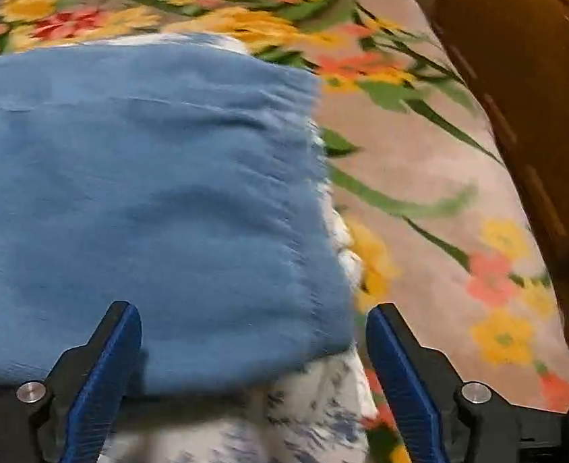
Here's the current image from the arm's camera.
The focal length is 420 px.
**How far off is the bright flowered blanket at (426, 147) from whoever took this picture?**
approximately 63.9 cm

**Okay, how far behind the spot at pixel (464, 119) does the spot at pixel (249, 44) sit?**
approximately 10.6 cm

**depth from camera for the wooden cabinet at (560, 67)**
approximately 95.8 cm

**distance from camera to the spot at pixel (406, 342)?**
approximately 9.7 cm

